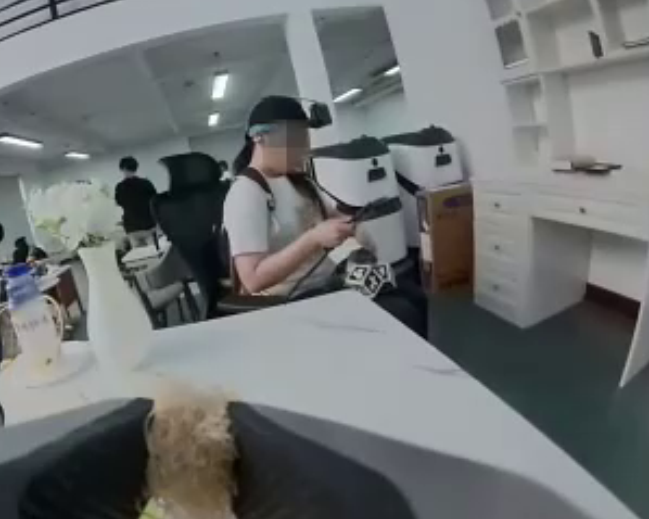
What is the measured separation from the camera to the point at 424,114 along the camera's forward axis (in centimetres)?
289.7

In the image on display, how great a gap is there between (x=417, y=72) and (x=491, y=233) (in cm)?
170.7

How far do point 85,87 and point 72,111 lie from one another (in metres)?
0.834

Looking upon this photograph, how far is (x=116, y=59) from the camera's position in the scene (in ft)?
8.332

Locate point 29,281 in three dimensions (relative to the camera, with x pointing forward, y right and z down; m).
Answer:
(0.378, -0.459, 0.044)

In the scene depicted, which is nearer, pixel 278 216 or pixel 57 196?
pixel 57 196

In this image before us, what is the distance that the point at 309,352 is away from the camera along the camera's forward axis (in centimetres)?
47.6

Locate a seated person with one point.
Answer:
[283, 218]

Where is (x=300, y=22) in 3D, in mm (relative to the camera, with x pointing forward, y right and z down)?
(2596, -67, -2092)

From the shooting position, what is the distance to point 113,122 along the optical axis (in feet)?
13.447

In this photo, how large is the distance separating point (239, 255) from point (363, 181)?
1339 millimetres

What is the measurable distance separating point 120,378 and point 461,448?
0.438m

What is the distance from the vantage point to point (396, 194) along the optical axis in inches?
91.08

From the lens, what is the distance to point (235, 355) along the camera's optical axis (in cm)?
47.9

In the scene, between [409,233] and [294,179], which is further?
[409,233]

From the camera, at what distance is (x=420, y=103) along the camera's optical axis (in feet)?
9.507

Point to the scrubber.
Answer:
(187,457)

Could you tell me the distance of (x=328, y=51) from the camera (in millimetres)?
4288

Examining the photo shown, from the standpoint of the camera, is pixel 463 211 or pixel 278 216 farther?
pixel 463 211
